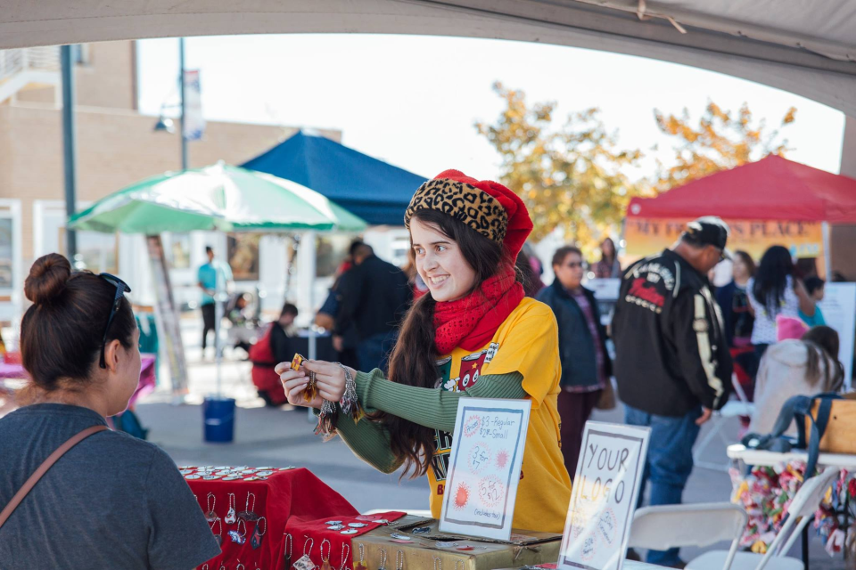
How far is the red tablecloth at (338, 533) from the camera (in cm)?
193.5
